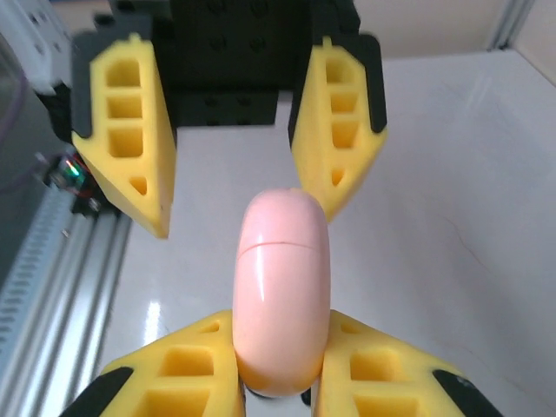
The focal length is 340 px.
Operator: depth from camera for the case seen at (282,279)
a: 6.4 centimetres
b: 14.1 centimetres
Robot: a
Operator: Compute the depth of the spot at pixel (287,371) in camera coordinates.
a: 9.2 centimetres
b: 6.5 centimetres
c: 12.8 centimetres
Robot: b
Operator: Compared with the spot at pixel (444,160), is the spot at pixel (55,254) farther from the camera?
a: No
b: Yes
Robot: a
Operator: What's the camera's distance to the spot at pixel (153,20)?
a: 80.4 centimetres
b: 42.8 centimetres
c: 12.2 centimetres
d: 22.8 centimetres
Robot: c
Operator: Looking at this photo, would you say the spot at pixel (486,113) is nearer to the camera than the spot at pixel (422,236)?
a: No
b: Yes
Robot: a
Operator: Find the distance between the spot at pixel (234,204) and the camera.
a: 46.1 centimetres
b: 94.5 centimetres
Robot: a
